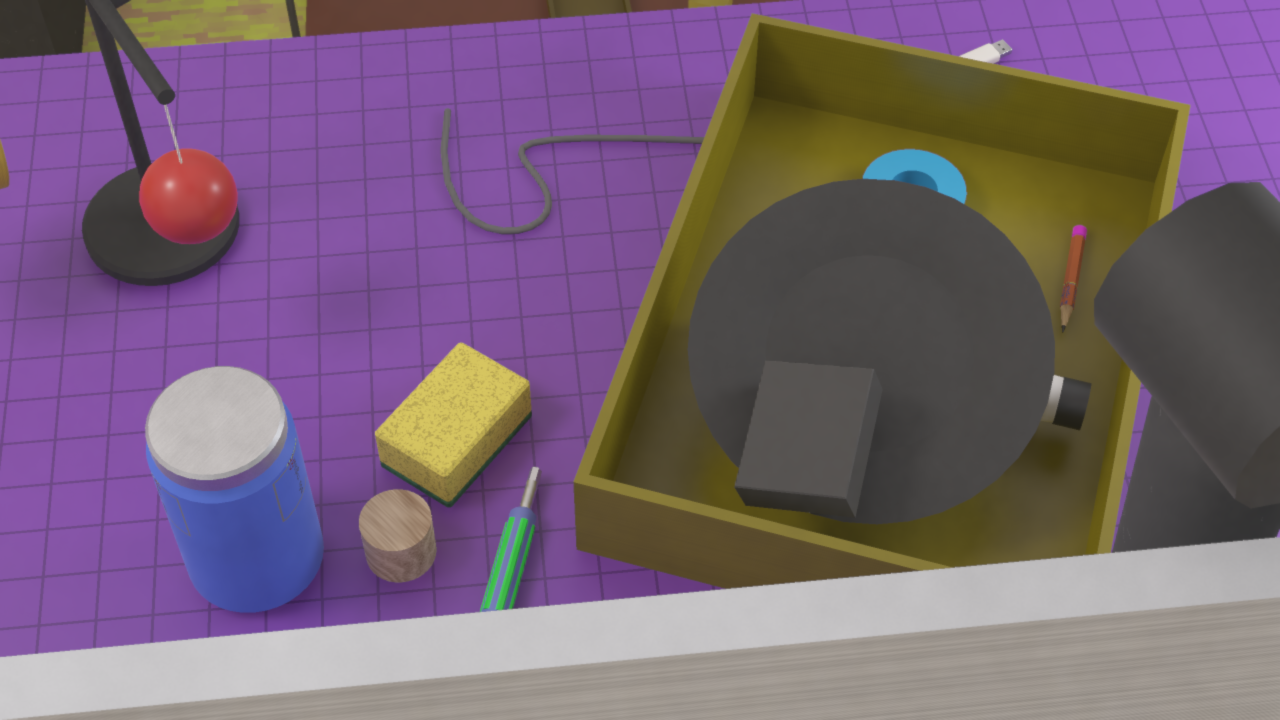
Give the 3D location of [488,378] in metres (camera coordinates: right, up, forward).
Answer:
(-0.093, -0.011, 1.184)

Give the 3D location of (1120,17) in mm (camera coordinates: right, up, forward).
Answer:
(357, 254, 1429)

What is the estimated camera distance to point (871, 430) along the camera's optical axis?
3.644 ft

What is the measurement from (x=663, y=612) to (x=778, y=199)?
781mm

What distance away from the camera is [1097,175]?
52.43 inches

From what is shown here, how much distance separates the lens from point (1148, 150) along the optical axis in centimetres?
130.6

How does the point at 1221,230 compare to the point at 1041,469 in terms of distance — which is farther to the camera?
the point at 1041,469

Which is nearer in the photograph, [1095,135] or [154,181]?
[154,181]

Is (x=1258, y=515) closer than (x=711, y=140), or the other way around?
(x=1258, y=515)

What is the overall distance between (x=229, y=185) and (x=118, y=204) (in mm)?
199

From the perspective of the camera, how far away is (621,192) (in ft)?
4.348

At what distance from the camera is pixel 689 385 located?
1.224 metres

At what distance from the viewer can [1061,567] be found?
0.573 m

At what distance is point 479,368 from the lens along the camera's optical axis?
3.901 ft

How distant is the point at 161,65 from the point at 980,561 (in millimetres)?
690

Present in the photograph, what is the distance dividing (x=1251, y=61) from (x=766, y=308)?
0.476m

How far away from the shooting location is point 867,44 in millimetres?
1305
